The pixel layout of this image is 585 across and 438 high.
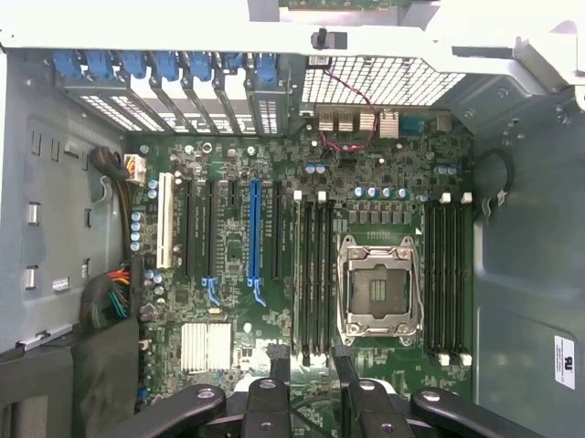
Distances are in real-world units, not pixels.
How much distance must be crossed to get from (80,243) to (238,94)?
0.526 ft

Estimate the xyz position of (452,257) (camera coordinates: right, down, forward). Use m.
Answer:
(0.151, 0.033, 0.338)

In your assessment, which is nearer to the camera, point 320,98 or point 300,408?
point 320,98

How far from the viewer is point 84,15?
0.616 ft

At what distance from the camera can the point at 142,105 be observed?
0.858 ft

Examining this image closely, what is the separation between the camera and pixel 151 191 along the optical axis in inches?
12.92

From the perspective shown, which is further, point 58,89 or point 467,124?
point 467,124

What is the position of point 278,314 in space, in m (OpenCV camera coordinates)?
(-0.012, 0.085, 0.334)

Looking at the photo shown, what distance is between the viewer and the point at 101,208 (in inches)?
11.58

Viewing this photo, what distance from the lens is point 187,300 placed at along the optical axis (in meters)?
0.332

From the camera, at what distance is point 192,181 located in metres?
0.329

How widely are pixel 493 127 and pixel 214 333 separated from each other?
0.290 meters

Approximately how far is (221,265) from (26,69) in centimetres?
20.2

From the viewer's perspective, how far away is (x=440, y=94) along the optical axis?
0.283 m

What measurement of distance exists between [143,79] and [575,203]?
0.938 feet

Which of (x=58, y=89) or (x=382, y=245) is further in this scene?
(x=382, y=245)

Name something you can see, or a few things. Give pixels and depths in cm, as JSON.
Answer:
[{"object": "motherboard", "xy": [274, 301], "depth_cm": 33.5}, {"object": "CPU socket", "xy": [379, 292], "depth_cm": 33.5}]

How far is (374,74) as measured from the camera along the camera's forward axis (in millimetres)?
248
